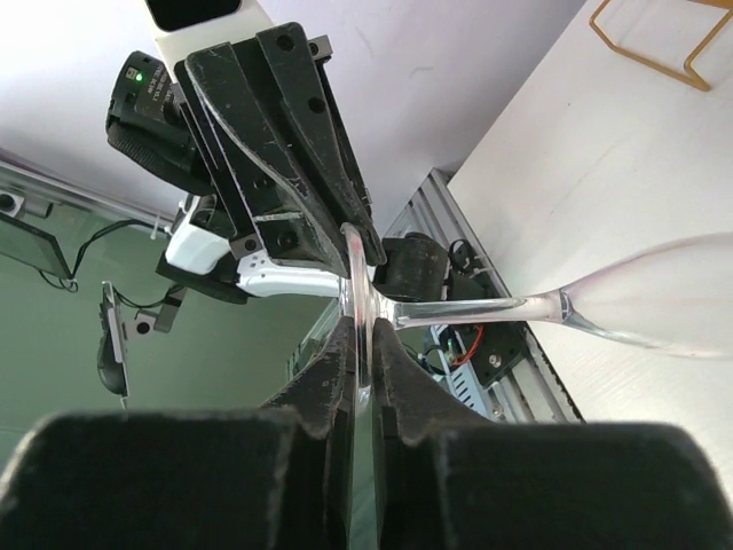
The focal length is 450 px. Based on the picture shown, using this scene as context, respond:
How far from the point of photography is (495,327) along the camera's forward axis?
0.51 m

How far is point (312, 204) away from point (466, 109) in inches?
24.45

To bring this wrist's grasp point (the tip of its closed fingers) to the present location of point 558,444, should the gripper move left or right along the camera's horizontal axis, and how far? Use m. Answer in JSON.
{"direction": "right", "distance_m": 0.016}

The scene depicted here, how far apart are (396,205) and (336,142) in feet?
2.08

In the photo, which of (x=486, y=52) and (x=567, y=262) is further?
(x=486, y=52)

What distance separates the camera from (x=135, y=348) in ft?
2.93

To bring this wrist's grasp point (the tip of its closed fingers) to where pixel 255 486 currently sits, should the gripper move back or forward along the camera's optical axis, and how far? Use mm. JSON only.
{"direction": "back", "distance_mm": 114}

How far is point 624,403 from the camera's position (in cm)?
36.7

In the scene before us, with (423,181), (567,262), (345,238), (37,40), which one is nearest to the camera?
(345,238)

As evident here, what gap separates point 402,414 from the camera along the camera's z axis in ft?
0.24

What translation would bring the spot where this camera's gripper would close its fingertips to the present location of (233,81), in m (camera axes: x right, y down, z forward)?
(-0.057, -0.100, 0.042)

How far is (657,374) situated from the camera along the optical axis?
1.157ft

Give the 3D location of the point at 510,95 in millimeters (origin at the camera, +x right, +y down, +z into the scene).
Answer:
(224, -287, 712)

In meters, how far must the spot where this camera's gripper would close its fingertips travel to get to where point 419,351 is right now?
0.50

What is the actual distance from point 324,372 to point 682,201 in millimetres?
409

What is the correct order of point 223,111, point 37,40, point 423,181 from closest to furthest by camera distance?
point 223,111 → point 37,40 → point 423,181

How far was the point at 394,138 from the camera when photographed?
73.2 cm

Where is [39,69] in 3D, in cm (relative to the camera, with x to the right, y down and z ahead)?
(-43.6, -27.1, 58.4)

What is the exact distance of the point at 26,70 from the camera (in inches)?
22.97

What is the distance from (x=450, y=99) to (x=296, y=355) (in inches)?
24.48

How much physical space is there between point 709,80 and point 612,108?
95 millimetres

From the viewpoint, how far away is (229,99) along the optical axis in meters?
0.19

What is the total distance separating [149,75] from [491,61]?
55.7 centimetres

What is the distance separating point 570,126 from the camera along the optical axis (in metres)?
0.53

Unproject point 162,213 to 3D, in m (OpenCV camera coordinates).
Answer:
(-0.347, -0.102, 0.742)

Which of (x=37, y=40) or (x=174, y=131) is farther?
(x=37, y=40)

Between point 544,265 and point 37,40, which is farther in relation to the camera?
point 37,40
